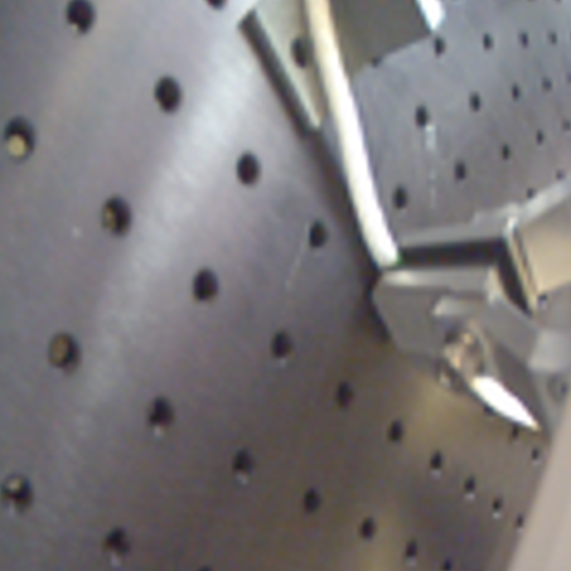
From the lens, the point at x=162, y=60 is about 0.113 m away.
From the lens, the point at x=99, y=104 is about 0.104 m away.
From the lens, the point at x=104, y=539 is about 0.107 m away.
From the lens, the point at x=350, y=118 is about 0.137 m away.
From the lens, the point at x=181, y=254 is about 0.117 m away.
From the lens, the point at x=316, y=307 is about 0.140 m away.
